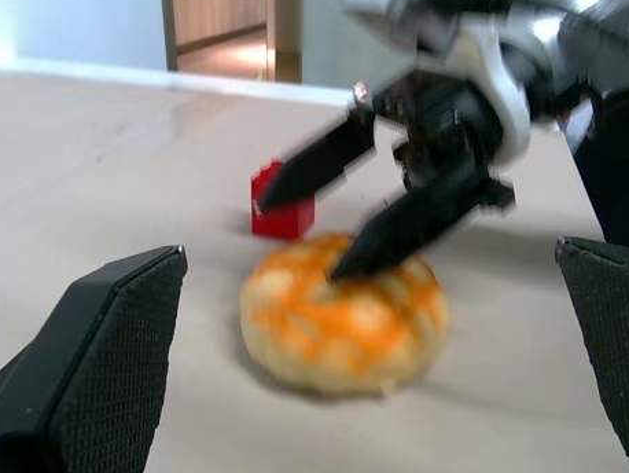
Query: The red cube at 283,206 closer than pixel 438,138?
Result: no
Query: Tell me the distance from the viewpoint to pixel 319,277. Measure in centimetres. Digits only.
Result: 23.3
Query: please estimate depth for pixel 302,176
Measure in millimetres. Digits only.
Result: 283
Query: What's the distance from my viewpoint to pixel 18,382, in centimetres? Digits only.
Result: 6.2
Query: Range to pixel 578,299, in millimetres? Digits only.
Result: 94
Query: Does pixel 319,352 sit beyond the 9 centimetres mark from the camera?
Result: yes
